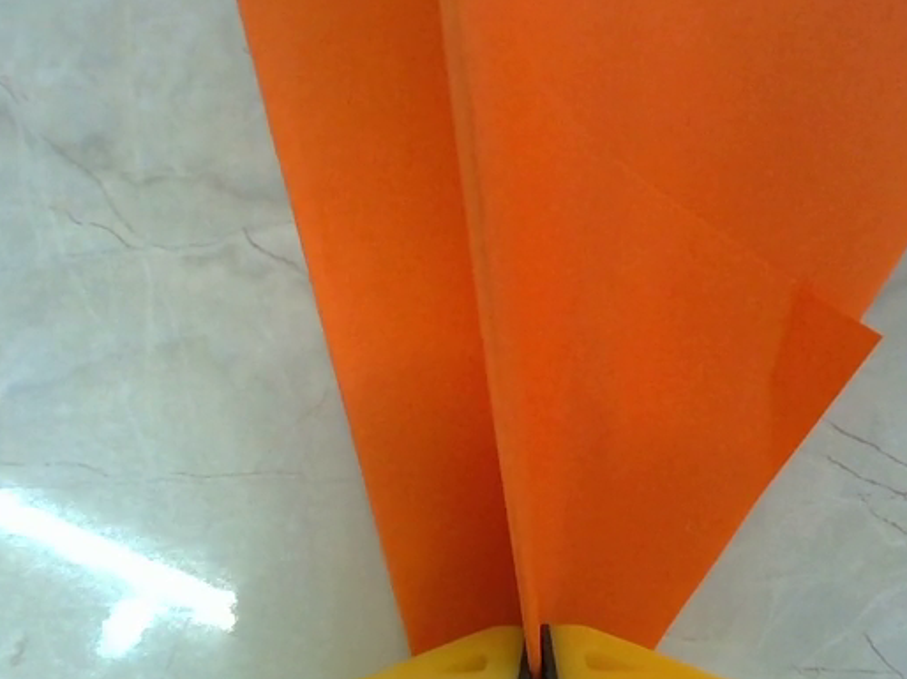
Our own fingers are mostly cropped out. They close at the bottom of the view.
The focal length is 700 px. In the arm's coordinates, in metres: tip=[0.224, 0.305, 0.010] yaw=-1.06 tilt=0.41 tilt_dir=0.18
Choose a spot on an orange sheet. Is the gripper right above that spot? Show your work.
Orange sheet: at (607, 201)
Where the gripper would land: (536, 656)
Offset right in the picture ≈ 0.009 m
Offset up in the picture ≈ 0.060 m
Picture right, in the arm's axes = (cos(yaw), sin(yaw)) = (cos(-1.06), sin(-1.06)) = (0.489, -0.872)
Picture up, in the arm's axes = (-sin(yaw), cos(yaw)) = (0.872, 0.489)
Move = offset right × picture right + offset up × picture up = 0.009 × (0.489, -0.872) + 0.060 × (0.872, 0.489) = (0.057, 0.021) m
Target = tip + move = (0.224, 0.305) + (0.057, 0.021) = (0.281, 0.326) m
Distance to move = √(0.057² + 0.021²) = 0.061 m
Lined up (within 0.02 m)? 0.061 ≥ 0.02, so no
